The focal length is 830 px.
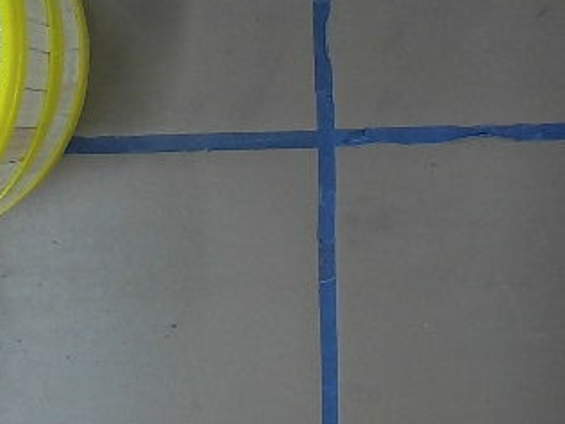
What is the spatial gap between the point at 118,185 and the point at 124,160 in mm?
15

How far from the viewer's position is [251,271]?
0.494 metres

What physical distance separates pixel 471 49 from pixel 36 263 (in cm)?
28.1

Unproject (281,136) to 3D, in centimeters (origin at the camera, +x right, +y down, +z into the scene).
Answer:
(0.0, -4.3, 48.4)

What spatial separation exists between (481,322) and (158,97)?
0.233 metres

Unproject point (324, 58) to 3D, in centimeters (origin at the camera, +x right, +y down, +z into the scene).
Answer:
(2.4, -8.7, 47.8)

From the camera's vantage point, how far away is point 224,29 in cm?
47.6

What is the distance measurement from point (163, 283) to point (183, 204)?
49 millimetres

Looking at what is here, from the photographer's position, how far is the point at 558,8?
47.4 centimetres

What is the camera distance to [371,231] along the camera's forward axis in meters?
0.491

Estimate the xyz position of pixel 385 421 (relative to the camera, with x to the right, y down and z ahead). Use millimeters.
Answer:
(64, 129, 506)

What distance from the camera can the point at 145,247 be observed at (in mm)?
493

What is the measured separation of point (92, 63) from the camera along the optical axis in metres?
0.478

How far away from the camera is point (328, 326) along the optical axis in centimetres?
49.8

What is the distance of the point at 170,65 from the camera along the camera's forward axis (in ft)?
1.571

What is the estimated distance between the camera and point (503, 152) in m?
0.485

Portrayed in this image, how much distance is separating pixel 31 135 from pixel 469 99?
243mm

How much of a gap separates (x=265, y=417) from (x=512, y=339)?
0.158m
